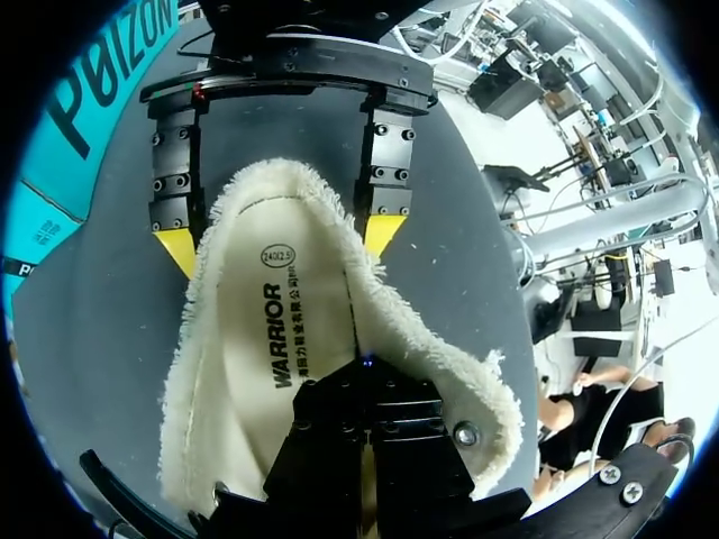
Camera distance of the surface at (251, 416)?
Around 9.0 centimeters

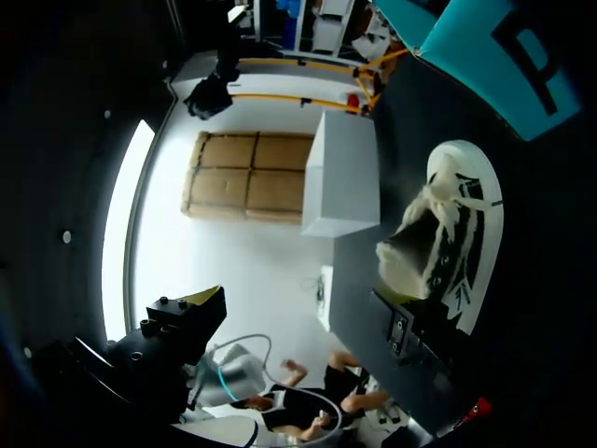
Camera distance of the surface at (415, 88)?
Around 26.0 centimeters

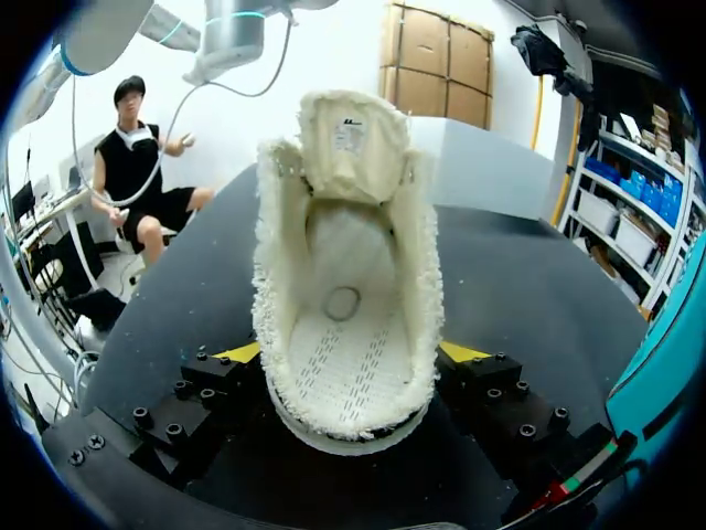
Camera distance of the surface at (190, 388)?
Around 5.9 centimeters

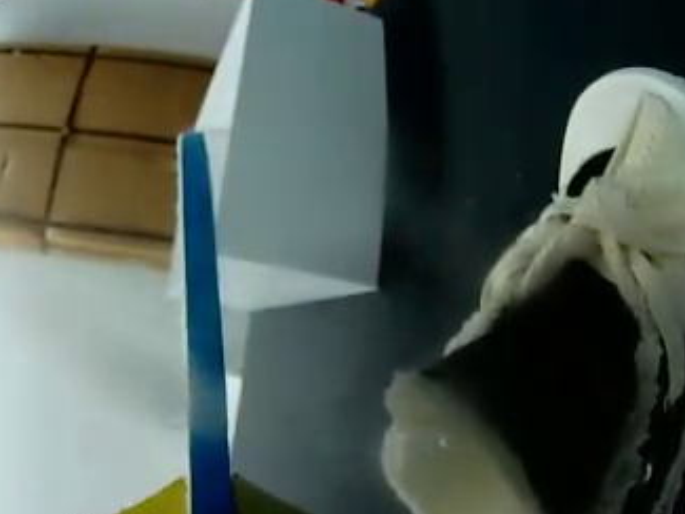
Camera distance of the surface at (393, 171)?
Around 38.5 centimeters

